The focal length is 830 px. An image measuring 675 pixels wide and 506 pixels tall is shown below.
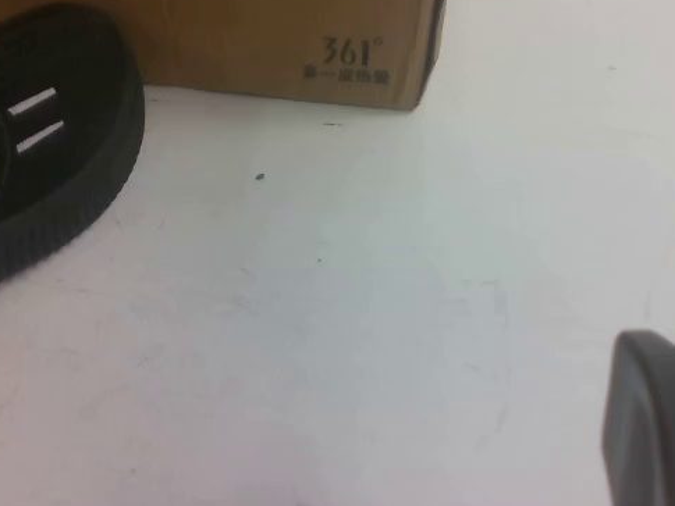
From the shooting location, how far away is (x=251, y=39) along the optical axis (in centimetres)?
35.9

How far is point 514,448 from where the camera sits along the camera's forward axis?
0.819ft

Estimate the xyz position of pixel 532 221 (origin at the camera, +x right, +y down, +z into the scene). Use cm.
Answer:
(7.5, -1.2, 32.3)

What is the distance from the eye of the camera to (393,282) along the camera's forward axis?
0.296 metres

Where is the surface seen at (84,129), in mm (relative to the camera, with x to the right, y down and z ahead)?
(-92, -45, 307)

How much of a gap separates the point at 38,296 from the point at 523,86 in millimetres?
235

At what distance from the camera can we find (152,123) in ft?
1.175

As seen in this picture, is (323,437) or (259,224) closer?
(323,437)

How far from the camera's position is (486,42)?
1.376 ft

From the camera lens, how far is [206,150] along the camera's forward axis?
1.136ft

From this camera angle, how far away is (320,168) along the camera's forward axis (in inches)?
13.42

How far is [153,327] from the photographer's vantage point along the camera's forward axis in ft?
0.908

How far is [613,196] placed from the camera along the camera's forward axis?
336mm

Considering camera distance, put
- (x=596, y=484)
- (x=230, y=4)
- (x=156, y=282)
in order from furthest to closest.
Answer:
(x=230, y=4) → (x=156, y=282) → (x=596, y=484)

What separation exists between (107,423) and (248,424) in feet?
0.135

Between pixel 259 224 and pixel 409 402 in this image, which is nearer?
pixel 409 402

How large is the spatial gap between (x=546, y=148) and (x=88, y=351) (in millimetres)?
205

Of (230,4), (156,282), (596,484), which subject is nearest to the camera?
(596,484)

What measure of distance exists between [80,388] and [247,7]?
173 millimetres

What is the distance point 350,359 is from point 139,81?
161mm

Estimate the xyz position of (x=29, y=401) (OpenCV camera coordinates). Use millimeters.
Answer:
(-92, 44, 254)

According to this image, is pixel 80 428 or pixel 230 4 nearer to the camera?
pixel 80 428

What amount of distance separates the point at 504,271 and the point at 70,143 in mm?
163
